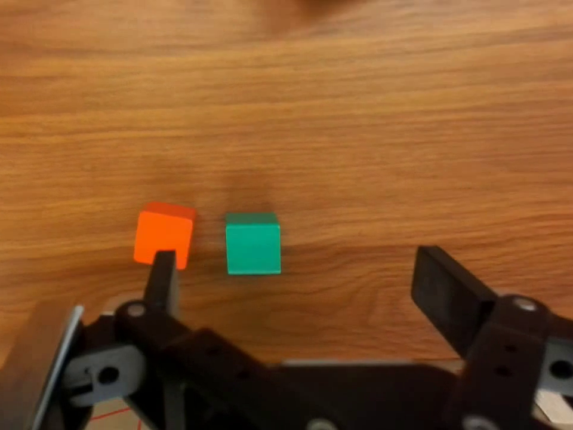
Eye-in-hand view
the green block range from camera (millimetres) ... 246
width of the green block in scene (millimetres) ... 30
